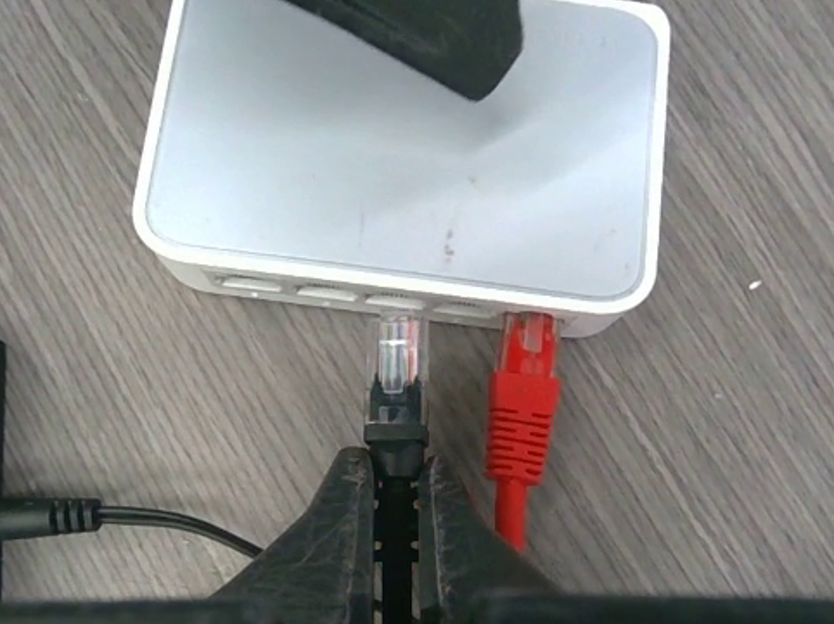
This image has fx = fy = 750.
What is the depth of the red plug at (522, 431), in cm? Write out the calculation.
True span: about 1.2 cm
Opposite edges: (488, 430), (548, 433)
Apparent span = sqrt((548 - 488)^2 + (433 - 430)^2) = 60 px
Distance from the camera = focal length * true span / apparent span = 750 * 1.2 / 60 = 15.0 cm
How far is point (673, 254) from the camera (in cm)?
17.4
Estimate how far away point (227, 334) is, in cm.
16.6
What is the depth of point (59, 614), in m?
0.034
